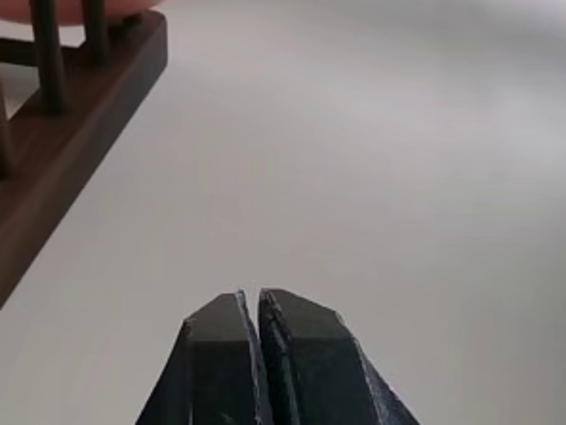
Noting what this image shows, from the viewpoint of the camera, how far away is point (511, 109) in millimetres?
261

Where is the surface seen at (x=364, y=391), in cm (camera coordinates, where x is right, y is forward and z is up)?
(0.8, 7.1, -1.7)

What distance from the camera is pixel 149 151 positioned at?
21.4 cm

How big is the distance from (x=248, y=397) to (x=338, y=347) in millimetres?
12

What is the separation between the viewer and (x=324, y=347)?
0.08m

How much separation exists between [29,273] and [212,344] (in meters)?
0.10

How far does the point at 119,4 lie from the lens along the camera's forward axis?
0.752ft

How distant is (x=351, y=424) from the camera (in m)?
0.07

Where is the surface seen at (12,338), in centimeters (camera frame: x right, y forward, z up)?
(-5.6, 15.1, -2.6)

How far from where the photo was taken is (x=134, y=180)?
202 mm

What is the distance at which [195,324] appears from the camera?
0.277 ft

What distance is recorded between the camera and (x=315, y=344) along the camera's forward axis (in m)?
0.08

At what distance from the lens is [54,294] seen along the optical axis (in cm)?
16.3

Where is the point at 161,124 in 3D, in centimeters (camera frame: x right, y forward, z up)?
(-3.7, 22.5, 2.6)
